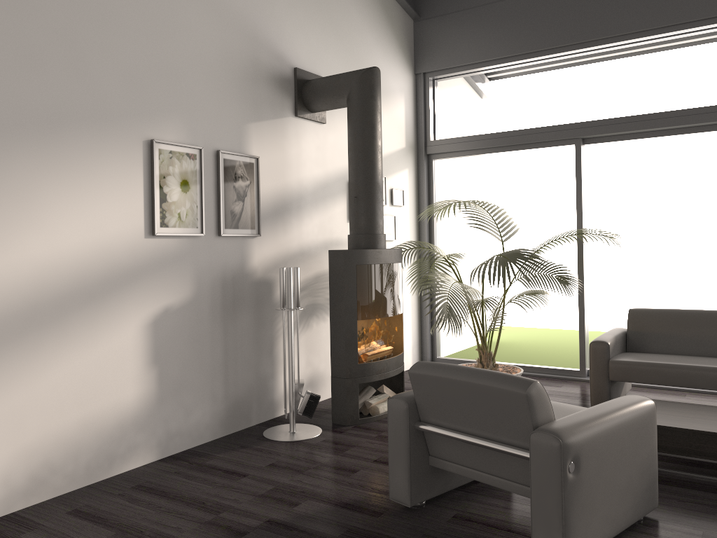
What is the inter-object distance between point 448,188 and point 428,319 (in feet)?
5.34

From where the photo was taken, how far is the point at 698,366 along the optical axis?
4143 mm

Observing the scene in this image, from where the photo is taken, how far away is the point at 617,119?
216 inches

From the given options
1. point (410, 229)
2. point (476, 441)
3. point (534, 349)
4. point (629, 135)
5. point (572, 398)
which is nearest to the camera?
point (476, 441)

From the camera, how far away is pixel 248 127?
4436 mm

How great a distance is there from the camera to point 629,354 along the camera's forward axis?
4.69m

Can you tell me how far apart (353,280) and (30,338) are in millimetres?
2070

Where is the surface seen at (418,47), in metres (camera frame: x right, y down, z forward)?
(0.63, -2.08, 6.52)

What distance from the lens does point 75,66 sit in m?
3.33

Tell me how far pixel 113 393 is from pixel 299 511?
1.29 meters

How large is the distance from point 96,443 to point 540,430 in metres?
2.38

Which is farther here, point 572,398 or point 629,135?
point 629,135

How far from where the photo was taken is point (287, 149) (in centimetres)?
479

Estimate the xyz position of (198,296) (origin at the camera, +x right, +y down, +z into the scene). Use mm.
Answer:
(-1035, 334, 4015)

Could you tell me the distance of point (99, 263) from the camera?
3.42 meters

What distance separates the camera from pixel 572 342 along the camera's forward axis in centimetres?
788

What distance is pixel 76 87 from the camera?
333cm

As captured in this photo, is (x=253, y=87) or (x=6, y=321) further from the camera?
(x=253, y=87)

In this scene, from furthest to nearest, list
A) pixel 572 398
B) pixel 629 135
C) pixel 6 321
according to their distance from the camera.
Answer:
pixel 629 135 → pixel 572 398 → pixel 6 321

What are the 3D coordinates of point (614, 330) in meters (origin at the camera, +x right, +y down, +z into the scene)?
(2.04, 0.69, 4.95)

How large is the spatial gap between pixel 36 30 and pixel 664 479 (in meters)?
3.99

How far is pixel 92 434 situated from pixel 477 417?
6.89 feet

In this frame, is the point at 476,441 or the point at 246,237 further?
the point at 246,237
